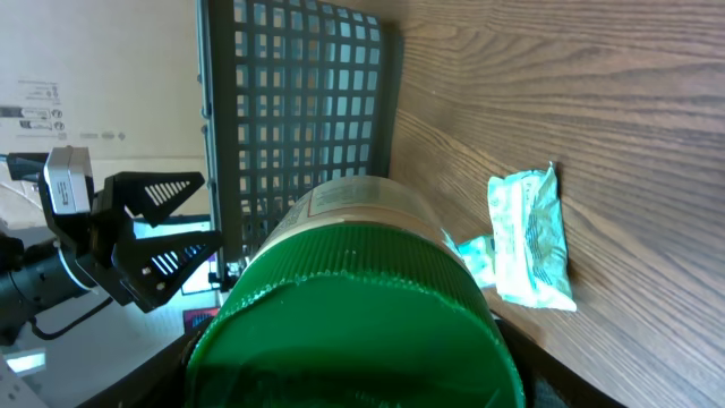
Q: Could you estimate how far pixel (291, 121) is from the camera?
a: 236 millimetres
b: 495 millimetres
A: b
Q: Could you estimate how far pixel (222, 198) is from the camera?
a: 769 millimetres
b: 200 millimetres
c: 491 millimetres
d: 313 millimetres
A: c
Q: Could you estimate how far pixel (70, 110) is from the camera?
a: 1731 millimetres
b: 1204 millimetres
c: 838 millimetres
d: 583 millimetres
A: b
Q: Could you estimate how far pixel (216, 99) is from the camera?
a: 437 millimetres
b: 291 millimetres
c: 984 millimetres
d: 656 millimetres
A: a
Q: Could you estimate how far pixel (41, 66) is from the camera?
a: 2379 millimetres
b: 1126 millimetres
A: b
Q: Could you estimate how far pixel (276, 37) is from the camera?
a: 290 millimetres
b: 447 millimetres
A: b
Q: Distance of pixel (343, 151) from the lens?
a: 558 millimetres
b: 176 millimetres
c: 314 millimetres
d: 99 millimetres
A: a
